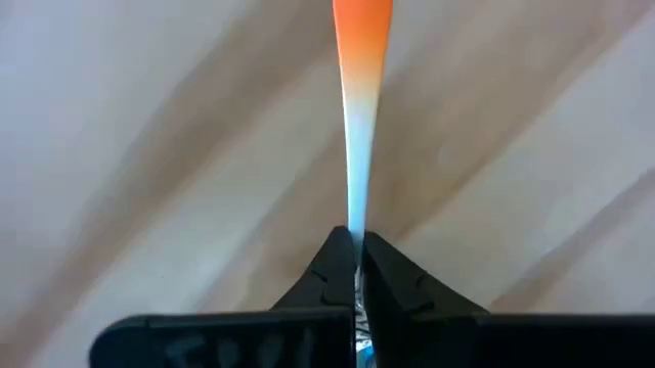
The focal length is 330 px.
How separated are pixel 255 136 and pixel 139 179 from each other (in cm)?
3.8

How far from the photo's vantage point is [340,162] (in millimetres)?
102

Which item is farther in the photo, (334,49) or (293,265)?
(293,265)

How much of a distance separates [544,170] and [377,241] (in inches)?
2.36

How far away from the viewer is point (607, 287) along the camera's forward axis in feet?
0.398

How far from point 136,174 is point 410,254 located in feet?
0.300

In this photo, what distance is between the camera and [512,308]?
0.122 m

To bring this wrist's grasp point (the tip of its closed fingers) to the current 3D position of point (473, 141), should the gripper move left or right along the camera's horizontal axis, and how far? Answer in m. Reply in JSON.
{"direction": "right", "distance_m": 0.034}

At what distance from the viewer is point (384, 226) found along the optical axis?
0.358 feet

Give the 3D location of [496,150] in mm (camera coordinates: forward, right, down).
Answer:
(103, 52, -11)

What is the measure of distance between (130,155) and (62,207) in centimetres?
2.9

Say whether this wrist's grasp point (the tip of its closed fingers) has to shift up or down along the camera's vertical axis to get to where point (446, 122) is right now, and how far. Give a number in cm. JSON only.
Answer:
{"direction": "up", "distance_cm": 3.9}

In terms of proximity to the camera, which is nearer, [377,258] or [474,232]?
[377,258]

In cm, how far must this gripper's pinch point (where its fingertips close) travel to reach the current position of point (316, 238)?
1.5

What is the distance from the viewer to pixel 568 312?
127mm

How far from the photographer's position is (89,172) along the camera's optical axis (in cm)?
9.9

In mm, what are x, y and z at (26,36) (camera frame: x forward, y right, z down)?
(87, -81, -40)

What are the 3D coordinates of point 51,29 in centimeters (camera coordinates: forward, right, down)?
(8.7, -7.4, -4.2)

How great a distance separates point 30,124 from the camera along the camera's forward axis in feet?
0.308

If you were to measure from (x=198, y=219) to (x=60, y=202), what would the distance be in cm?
4.2

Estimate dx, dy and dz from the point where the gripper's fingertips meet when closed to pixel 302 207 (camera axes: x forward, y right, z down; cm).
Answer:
(-0.4, -1.9, -1.3)

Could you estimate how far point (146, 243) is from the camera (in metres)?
0.107

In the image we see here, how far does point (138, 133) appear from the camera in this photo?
0.096 meters

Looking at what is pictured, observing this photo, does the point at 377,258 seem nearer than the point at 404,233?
Yes
